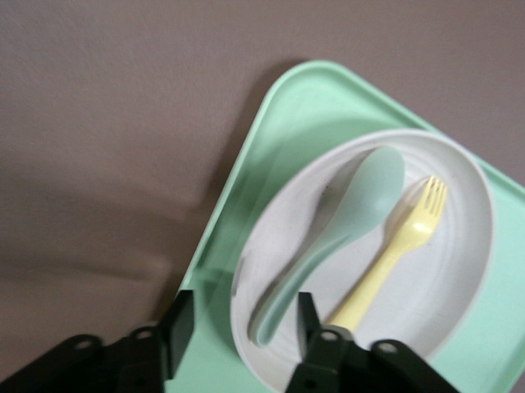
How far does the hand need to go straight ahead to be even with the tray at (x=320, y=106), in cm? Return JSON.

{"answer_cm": 2.9}

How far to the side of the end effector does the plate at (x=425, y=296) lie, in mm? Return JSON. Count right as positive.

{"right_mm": 137}

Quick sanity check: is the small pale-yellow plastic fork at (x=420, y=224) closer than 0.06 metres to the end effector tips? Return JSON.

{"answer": false}

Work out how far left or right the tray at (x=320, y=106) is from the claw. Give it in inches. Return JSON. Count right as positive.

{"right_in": 1.7}

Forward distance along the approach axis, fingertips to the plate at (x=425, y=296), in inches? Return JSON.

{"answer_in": 3.3}

